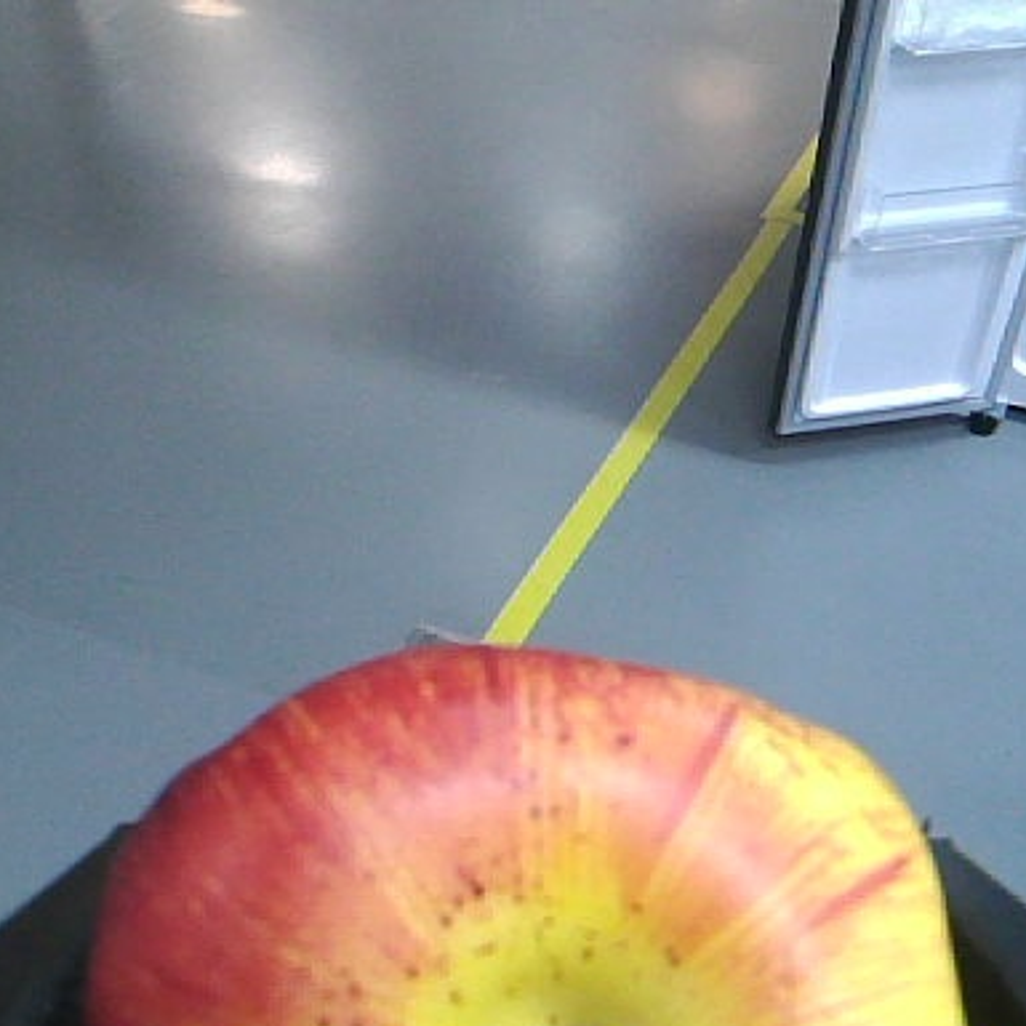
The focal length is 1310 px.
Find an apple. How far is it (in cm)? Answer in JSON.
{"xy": [523, 960], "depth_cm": 9.1}
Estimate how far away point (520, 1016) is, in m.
0.091
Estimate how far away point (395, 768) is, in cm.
9.4
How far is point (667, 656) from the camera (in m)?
1.779
